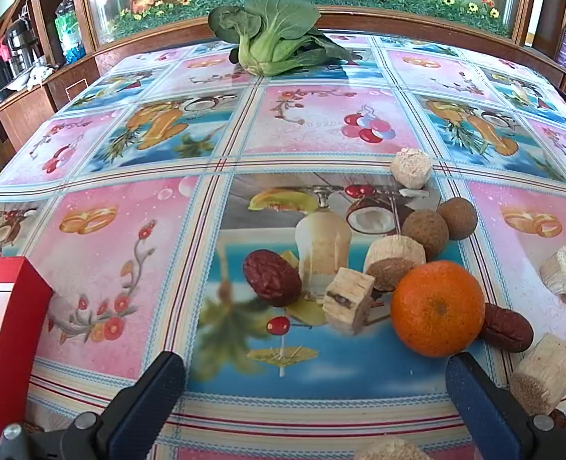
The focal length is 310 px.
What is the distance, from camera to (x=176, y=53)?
43.3cm

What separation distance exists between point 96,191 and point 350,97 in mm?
222

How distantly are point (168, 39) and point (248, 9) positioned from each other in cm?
97.0

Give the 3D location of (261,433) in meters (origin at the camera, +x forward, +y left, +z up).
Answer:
(0.090, 0.009, -0.070)

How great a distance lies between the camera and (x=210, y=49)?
1.361 ft

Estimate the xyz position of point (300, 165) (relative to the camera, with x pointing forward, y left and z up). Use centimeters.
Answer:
(18.7, -1.0, 4.0)

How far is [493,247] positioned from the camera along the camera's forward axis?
135 mm

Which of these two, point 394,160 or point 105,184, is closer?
point 394,160

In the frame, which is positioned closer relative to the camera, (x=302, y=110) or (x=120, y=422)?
(x=120, y=422)

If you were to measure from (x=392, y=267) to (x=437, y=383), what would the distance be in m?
0.049

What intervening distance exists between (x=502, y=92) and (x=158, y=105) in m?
0.414

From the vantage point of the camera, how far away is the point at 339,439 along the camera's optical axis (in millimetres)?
86

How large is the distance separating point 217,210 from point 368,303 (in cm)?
9.6

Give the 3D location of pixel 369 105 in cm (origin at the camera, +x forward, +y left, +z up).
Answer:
(24.4, -7.1, 10.9)

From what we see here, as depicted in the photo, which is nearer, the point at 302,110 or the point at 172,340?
the point at 172,340

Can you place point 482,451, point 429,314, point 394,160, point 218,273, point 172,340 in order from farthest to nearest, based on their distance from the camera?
point 394,160
point 218,273
point 172,340
point 429,314
point 482,451

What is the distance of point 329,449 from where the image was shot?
8.4 centimetres

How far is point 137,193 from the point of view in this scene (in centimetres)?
18.5

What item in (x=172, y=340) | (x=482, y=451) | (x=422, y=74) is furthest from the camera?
(x=422, y=74)

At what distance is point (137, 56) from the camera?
462 mm

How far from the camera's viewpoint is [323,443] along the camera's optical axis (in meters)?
0.085

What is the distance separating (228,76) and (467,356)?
344 millimetres

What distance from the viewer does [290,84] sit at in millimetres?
285
